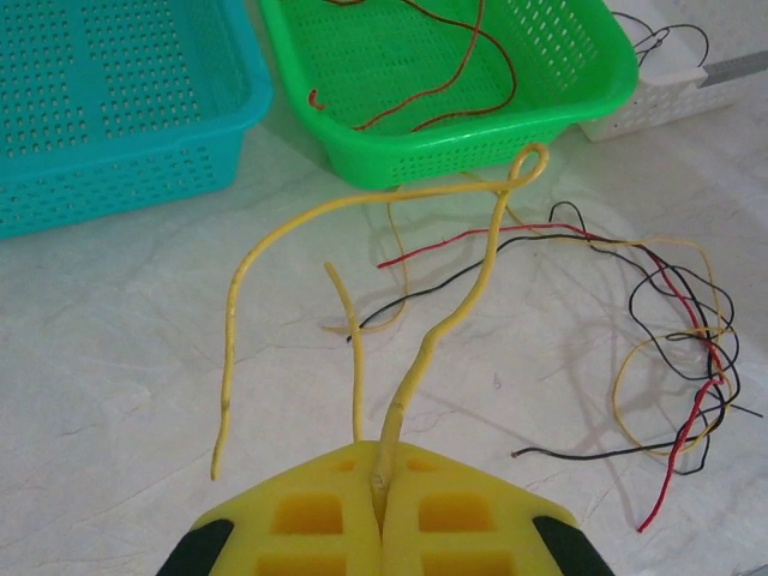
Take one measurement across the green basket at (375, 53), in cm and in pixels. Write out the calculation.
Physical size ≈ 24.2 cm
Edges: (288, 94), (630, 94)
Size in the image = 630 - 288 = 342 px
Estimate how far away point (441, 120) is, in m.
0.42
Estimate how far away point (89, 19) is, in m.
0.43
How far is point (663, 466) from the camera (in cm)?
32.7
